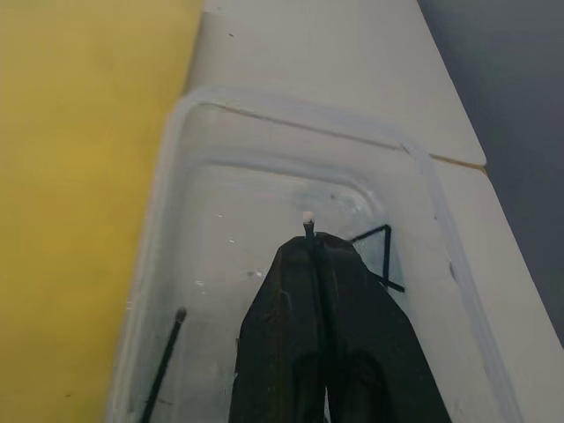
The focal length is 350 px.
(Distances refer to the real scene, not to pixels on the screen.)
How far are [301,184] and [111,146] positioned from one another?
4.51 inches

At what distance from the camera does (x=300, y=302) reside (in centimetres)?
6.8

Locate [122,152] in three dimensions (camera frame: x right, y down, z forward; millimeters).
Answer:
(-90, -31, 191)

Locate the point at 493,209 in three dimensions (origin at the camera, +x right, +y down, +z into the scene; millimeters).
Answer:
(188, 0, 302)

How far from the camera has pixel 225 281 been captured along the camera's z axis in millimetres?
172

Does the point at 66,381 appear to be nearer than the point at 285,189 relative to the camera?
Yes

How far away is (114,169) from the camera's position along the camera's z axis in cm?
18.4

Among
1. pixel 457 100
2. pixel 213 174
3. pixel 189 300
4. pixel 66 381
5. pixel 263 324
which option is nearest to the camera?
pixel 263 324

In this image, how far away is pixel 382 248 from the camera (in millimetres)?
214

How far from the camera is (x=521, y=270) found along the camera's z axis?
26.7 centimetres

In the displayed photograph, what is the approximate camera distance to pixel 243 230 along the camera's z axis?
19.1 centimetres

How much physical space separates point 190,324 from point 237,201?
74 millimetres

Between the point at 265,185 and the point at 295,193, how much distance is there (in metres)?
0.020

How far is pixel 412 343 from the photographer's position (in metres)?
0.061

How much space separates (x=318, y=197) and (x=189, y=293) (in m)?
0.101

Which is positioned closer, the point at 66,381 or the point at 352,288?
the point at 352,288

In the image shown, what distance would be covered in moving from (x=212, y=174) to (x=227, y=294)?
7.2cm

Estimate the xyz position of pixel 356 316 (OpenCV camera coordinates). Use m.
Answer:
(0.014, 0.020, 0.065)

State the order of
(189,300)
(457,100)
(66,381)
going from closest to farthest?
1. (66,381)
2. (189,300)
3. (457,100)

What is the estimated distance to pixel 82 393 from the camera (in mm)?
131

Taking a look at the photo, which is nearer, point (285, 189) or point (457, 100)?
point (285, 189)

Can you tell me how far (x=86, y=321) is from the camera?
0.143 m
